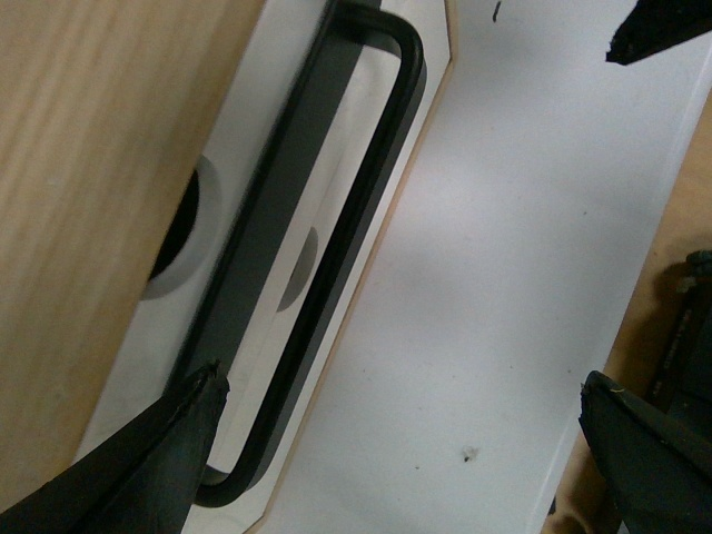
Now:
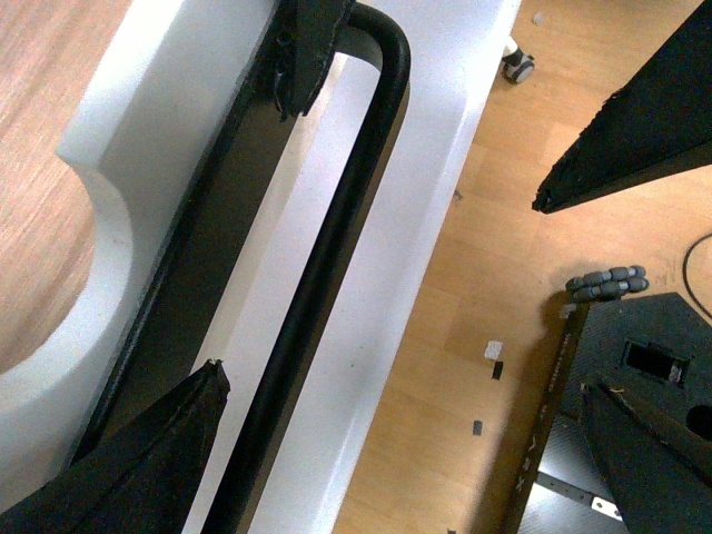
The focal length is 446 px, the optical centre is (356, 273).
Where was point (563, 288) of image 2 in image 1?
[682, 261]
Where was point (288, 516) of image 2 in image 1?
[494, 506]
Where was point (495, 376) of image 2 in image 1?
hidden
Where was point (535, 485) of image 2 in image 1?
hidden
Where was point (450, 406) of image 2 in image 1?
hidden
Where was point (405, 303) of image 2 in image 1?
[611, 315]
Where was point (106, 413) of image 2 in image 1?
moved
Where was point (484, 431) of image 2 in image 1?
hidden
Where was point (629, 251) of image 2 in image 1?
out of view
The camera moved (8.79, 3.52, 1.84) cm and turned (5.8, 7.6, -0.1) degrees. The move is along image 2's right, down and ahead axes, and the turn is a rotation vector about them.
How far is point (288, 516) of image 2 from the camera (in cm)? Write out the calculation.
Same point in image 1: (494, 506)
Lens distortion: small
Without the rotation = (494, 506) rotated by (-5.8, -7.6, 0.1) degrees = (437, 558)
Parallax in x = 437 - 288 = 149 px
Pixels from centre = 437 - 356 = 81 px
Depth = (focal length × move right - pixels from centre × move ahead) / parallax = (446 × 8.79 - 81 × 1.84) / 149 = (3920.34 - 149.04) / 149 = 3771.3 / 149 = 25.3 cm
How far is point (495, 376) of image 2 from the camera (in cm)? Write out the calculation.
Same point in image 1: hidden, so can't triangulate
Depth ≈ 92.0 cm
